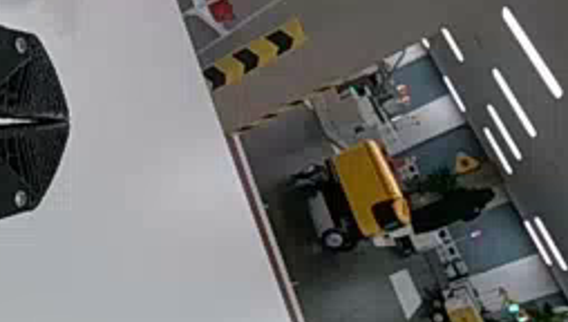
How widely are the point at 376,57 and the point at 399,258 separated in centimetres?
555.5

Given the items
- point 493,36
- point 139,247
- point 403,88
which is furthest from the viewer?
point 403,88

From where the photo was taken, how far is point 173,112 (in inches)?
22.15

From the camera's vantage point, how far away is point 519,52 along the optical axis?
6.614 meters

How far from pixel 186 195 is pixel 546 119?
7.483 metres

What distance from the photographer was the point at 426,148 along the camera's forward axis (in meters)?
13.273

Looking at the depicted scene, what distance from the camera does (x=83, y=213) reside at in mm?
351

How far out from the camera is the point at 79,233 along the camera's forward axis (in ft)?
1.114

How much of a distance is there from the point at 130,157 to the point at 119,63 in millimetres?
116

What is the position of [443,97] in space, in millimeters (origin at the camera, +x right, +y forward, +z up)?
(4110, 13028, 1685)

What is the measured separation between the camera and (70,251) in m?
0.323

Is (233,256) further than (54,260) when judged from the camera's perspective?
Yes

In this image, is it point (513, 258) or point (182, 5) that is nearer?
point (182, 5)

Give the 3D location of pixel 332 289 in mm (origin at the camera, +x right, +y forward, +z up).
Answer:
(363, 3998, -1007)

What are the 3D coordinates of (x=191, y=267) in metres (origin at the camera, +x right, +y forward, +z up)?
(-0.088, 0.458, -0.099)

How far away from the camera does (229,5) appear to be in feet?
7.276

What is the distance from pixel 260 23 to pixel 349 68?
728mm

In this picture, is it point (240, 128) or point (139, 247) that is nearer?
point (139, 247)

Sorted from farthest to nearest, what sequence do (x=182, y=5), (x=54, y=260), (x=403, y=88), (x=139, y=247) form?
(x=403, y=88) → (x=182, y=5) → (x=139, y=247) → (x=54, y=260)

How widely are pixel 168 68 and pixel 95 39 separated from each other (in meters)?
0.144

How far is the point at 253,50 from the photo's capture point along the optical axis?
2324 mm

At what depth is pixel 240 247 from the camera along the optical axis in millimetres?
575

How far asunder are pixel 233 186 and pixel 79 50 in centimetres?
27.2
